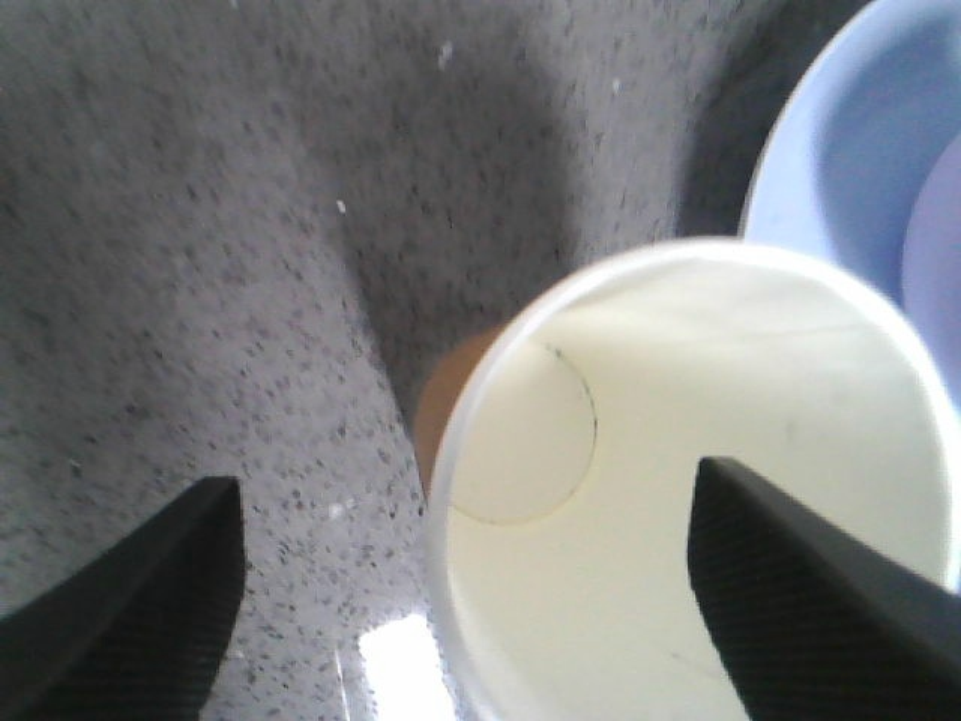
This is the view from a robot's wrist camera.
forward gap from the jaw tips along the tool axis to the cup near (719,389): 4.4 cm
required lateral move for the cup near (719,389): right
